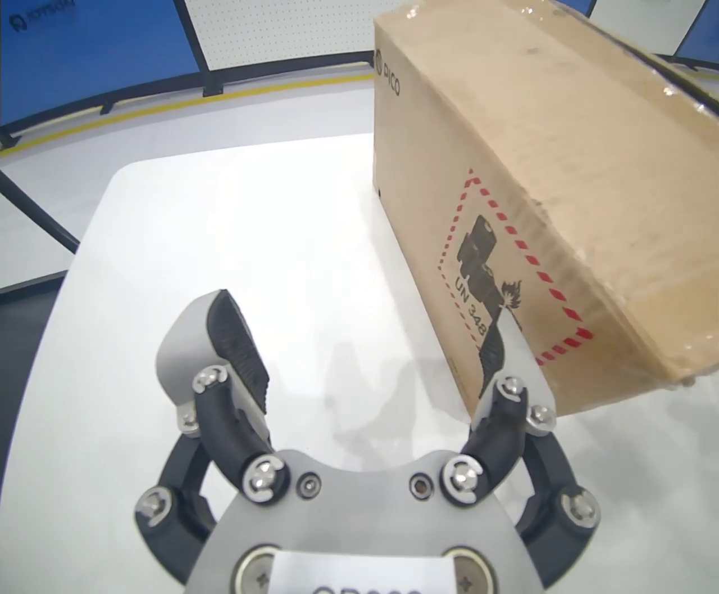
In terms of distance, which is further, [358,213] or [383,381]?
[358,213]

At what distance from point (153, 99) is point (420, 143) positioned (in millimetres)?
2363

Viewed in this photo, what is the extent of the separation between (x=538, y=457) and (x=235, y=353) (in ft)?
0.34

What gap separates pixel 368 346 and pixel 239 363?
0.16 meters

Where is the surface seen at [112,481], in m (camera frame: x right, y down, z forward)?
(-0.197, 0.143, 0.192)

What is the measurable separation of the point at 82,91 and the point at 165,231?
90.27 inches

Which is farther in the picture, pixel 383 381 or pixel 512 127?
pixel 383 381

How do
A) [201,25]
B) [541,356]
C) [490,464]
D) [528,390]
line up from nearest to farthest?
[490,464]
[528,390]
[541,356]
[201,25]

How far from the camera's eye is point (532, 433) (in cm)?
8.0

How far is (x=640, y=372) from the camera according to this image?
7.9 centimetres

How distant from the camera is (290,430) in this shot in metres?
0.21

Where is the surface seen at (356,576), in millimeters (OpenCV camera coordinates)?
(-1, 47, 42)

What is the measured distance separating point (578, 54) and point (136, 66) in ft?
7.92

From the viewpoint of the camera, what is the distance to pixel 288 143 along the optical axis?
0.40 metres

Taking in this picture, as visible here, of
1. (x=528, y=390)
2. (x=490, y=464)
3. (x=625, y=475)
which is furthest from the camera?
(x=625, y=475)

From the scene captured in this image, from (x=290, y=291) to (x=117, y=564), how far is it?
0.25 metres

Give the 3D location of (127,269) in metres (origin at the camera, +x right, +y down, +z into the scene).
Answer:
(-0.260, -0.031, 0.283)

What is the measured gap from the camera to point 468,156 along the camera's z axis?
135 millimetres

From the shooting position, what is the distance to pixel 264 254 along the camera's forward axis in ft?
0.97

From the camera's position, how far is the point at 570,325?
102mm

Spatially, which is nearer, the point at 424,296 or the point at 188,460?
the point at 188,460

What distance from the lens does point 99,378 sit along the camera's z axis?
228 millimetres

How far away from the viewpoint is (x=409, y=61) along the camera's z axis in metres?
0.16
